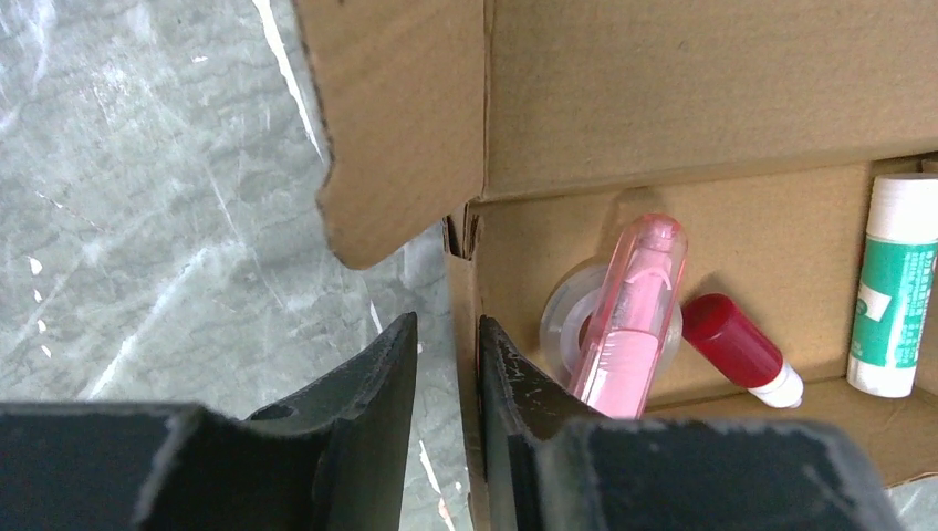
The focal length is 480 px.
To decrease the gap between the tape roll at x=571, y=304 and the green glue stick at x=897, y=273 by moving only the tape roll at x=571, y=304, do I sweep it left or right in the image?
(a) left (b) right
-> b
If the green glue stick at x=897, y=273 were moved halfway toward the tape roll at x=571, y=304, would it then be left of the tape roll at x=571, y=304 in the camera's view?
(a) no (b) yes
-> a
